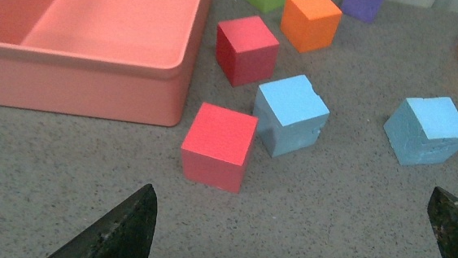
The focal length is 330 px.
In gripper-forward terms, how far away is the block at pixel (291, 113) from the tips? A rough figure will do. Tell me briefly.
22 centimetres ahead.
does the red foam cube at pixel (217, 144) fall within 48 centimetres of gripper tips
Yes.
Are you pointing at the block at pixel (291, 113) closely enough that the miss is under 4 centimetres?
No.
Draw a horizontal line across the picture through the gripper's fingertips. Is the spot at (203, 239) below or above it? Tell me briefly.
In the picture, the spot at (203, 239) is below the gripper's fingertips.
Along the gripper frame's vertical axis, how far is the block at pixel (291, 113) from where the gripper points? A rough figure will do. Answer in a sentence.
The TCP, moving up or down in the gripper's frame to center on the block at pixel (291, 113), needs to go 8 centimetres down.
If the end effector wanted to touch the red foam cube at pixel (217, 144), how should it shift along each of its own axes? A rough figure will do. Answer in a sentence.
Move 5 centimetres to the left, 9 centimetres down and 18 centimetres forward.
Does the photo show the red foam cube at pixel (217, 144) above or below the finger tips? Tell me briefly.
The red foam cube at pixel (217, 144) appears above the finger tips in the photo.
